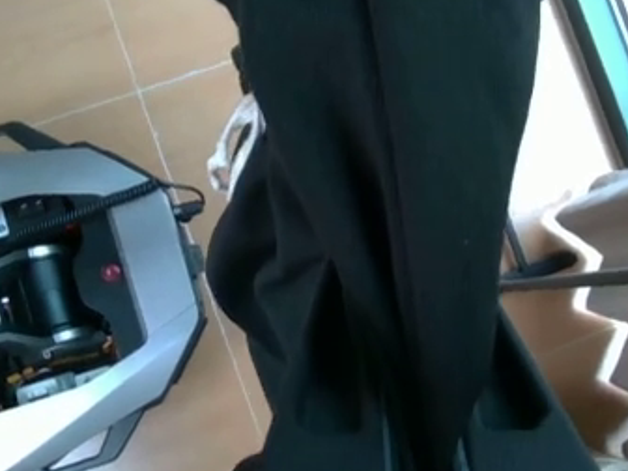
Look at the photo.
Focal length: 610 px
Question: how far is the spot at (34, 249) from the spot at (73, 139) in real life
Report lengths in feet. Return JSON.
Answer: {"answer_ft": 1.1}

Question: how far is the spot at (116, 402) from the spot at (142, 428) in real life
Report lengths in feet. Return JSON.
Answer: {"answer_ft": 1.0}

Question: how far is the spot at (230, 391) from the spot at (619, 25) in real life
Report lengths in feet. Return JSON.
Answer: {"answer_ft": 3.8}

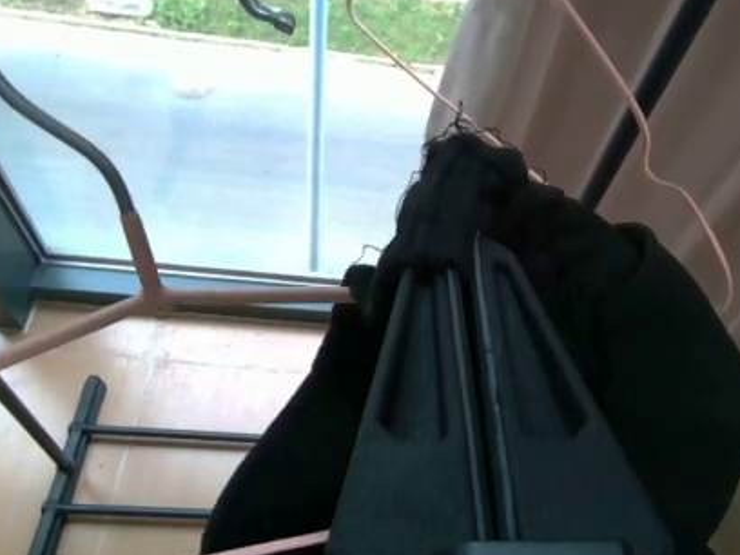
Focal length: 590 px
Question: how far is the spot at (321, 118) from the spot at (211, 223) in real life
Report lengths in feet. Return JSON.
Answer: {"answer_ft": 1.4}

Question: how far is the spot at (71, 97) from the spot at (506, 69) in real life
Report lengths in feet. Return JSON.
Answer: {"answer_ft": 2.9}

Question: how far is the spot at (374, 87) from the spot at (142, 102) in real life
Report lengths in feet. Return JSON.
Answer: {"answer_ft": 1.5}

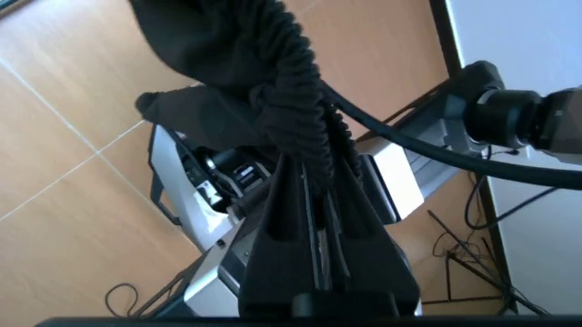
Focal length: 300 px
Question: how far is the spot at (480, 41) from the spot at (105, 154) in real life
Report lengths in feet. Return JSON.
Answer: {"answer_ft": 5.5}

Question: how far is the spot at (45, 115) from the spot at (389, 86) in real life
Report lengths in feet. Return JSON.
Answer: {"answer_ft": 4.7}

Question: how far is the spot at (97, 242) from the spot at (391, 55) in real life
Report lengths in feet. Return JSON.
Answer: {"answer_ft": 4.9}

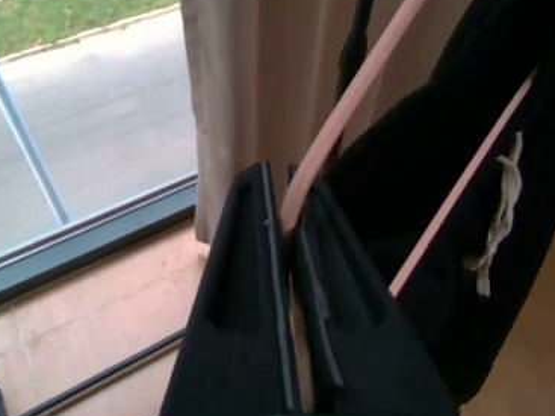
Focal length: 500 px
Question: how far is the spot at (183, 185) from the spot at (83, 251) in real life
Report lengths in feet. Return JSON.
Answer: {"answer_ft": 1.2}

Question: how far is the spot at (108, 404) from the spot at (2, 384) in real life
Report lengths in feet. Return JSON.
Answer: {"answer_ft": 0.9}

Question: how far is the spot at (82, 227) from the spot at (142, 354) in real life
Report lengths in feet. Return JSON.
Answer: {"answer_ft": 1.4}

